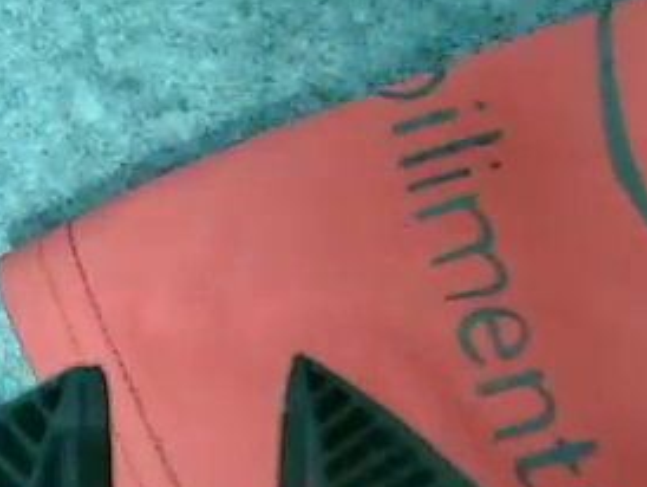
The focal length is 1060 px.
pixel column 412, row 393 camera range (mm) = 201
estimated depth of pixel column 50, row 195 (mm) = 204
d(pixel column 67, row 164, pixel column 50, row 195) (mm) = 7
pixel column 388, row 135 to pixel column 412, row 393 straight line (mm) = 47
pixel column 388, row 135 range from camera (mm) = 197
